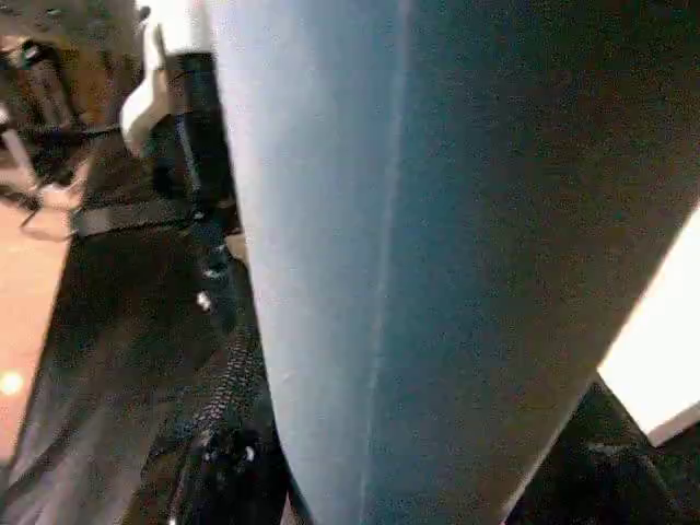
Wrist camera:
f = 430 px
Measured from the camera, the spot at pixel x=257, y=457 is 7.2 cm away.
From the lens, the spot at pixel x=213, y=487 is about 6.4 cm away.
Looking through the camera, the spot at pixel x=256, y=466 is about 7.2 cm away.
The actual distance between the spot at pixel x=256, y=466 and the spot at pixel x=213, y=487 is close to 0.9 cm.
